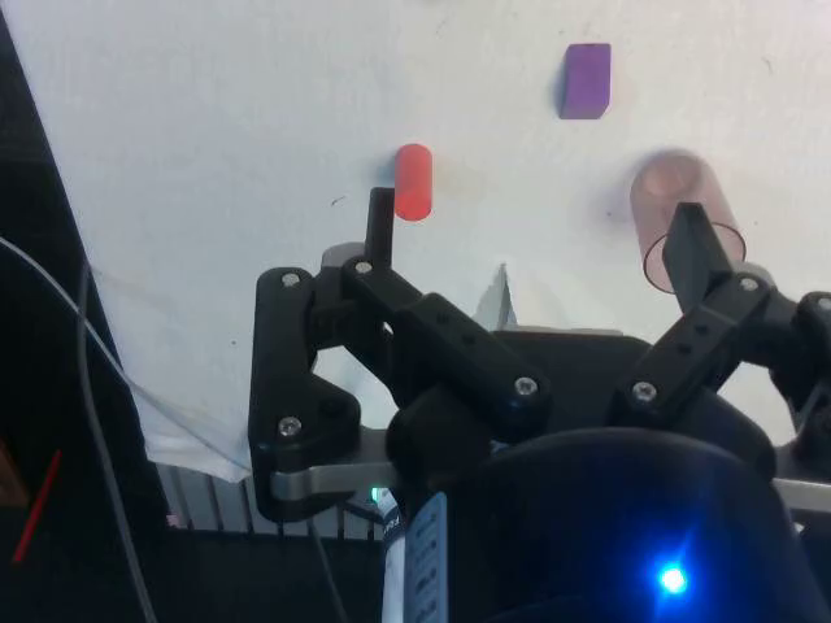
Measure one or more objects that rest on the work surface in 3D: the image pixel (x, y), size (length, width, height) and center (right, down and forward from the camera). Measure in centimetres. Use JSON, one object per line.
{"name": "purple block", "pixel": [587, 66], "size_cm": [4.7, 3.0, 2.9], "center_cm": [11.7, -15.6, 55.2]}
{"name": "red cylinder", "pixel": [413, 162], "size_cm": [2.6, 2.4, 6.3], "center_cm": [0.0, -9.9, 59.4]}

